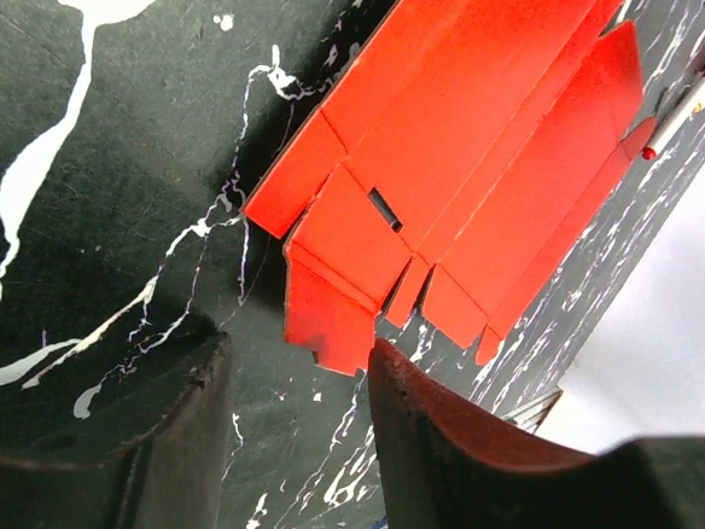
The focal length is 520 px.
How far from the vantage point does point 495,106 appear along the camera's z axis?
0.190m

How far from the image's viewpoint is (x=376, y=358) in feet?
0.404

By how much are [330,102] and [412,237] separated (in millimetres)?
76

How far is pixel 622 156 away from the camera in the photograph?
1.090ft

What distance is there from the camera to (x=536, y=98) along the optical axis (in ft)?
0.698

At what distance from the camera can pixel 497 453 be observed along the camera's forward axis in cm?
6.6

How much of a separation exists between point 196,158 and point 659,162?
0.463 m

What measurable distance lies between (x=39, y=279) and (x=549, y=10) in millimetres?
180

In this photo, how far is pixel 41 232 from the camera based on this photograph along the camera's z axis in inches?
3.64

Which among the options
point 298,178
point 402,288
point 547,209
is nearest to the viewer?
point 298,178

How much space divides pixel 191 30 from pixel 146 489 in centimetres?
7.9

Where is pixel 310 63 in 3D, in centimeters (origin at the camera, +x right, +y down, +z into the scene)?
(-1.0, -4.7, 12.2)

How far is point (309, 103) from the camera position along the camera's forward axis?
0.128 meters

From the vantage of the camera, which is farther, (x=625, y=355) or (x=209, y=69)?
(x=625, y=355)

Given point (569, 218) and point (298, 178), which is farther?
point (569, 218)

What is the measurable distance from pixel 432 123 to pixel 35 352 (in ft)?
0.413

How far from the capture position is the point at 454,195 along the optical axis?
0.201 metres

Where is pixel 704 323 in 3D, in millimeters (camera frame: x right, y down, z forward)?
(430, 72, 672)

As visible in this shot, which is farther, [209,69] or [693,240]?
[693,240]

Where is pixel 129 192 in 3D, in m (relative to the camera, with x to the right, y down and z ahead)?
(-0.045, -0.015, 0.102)

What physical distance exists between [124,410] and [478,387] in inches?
14.02

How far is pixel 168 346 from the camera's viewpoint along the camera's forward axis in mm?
132

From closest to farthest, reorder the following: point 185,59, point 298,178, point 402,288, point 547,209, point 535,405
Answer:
point 185,59 < point 298,178 < point 402,288 < point 547,209 < point 535,405
